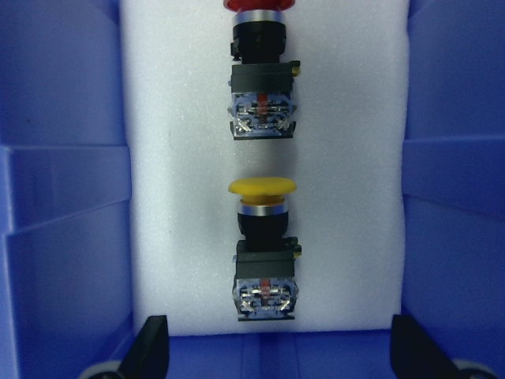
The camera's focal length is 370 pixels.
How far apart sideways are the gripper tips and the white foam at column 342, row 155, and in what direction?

Right: 41 millimetres.

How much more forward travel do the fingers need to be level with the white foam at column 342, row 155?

About 73 millimetres.

